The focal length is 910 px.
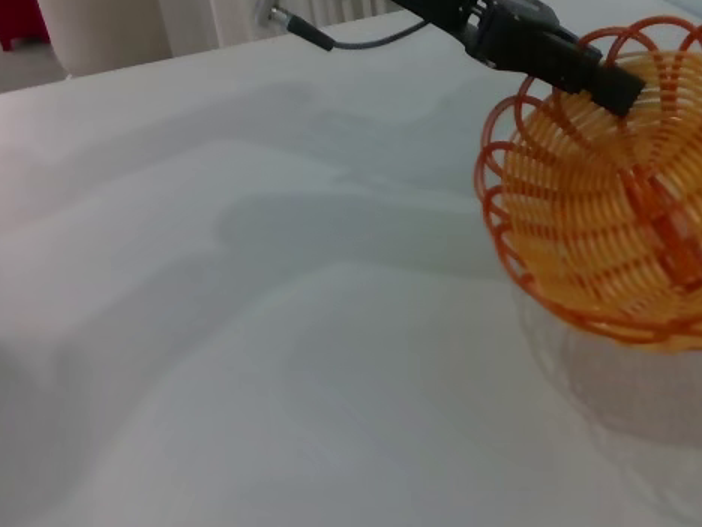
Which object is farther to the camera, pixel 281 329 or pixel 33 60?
pixel 33 60

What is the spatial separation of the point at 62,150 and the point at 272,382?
33.4cm

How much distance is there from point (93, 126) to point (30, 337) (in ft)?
0.877

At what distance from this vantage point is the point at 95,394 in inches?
17.21

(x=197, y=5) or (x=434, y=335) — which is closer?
(x=434, y=335)

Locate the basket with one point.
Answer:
[669, 200]

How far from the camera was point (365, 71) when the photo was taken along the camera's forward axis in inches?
28.84

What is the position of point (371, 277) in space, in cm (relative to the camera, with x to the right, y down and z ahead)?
(1.1, 0.7, 48.7)

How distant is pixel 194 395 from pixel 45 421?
0.220 ft

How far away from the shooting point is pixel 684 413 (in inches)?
14.62

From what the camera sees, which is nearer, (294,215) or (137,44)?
(294,215)

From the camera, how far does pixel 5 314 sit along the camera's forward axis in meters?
0.505

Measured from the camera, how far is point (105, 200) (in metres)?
0.603

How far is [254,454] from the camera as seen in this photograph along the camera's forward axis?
1.273 feet

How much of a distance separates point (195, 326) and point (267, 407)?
0.262ft

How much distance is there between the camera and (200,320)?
0.474 m

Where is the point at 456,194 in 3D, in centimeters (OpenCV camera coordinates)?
(6.4, -4.2, 54.7)

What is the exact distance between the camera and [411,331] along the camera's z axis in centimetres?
44.2
